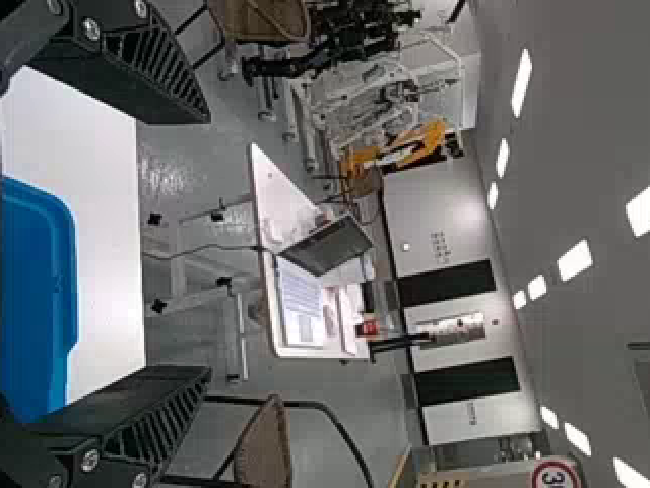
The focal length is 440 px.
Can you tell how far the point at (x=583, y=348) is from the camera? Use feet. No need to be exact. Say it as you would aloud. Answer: Seventeen feet.
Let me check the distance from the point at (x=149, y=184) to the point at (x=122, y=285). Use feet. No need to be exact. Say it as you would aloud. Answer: Five feet.
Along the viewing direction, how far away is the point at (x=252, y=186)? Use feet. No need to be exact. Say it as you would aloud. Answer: Four feet.
